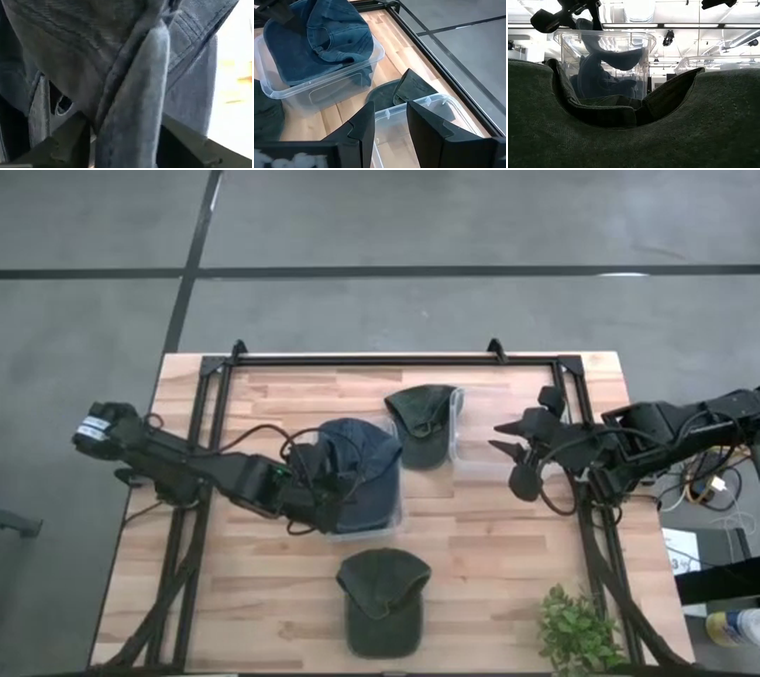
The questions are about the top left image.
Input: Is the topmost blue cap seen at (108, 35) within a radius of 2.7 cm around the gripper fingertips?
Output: Nope
